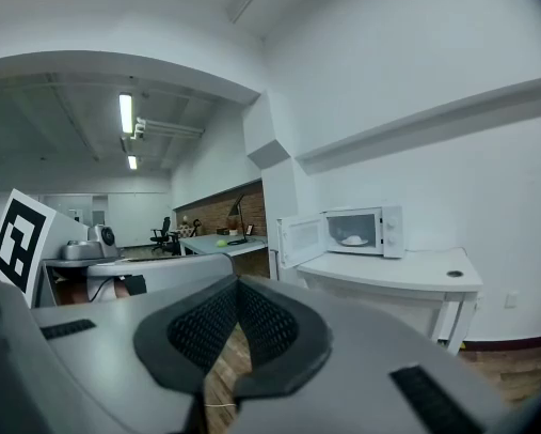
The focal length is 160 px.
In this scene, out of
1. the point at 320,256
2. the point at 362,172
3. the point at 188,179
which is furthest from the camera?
the point at 188,179

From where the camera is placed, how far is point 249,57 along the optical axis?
1188 mm

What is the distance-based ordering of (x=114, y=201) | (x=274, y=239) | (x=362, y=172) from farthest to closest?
(x=114, y=201), (x=274, y=239), (x=362, y=172)

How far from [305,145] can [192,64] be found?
1096mm

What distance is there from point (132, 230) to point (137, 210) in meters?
0.754

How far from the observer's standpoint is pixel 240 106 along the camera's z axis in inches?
74.72

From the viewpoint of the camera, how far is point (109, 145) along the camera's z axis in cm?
300.6

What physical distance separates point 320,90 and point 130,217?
6.412 metres

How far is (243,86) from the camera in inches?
44.02

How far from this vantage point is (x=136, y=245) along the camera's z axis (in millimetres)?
4541

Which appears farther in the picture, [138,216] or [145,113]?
[138,216]

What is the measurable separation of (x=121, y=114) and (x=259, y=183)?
2.681 meters

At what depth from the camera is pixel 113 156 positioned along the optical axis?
365.7 centimetres

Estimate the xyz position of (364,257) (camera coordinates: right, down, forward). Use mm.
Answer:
(503, 219, 827)

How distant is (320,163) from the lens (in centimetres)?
132.4

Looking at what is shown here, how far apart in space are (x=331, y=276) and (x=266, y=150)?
3.612ft

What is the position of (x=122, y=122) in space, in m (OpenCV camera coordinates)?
(-2.633, -1.667, 1.854)

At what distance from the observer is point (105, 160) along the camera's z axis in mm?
3770

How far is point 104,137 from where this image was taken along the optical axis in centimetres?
257.9

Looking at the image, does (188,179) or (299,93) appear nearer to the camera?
(299,93)

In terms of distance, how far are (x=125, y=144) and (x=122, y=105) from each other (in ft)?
4.894

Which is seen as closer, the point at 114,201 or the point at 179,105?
the point at 179,105

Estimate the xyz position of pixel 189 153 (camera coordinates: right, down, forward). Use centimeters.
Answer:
(-203.1, -159.8, 354.0)
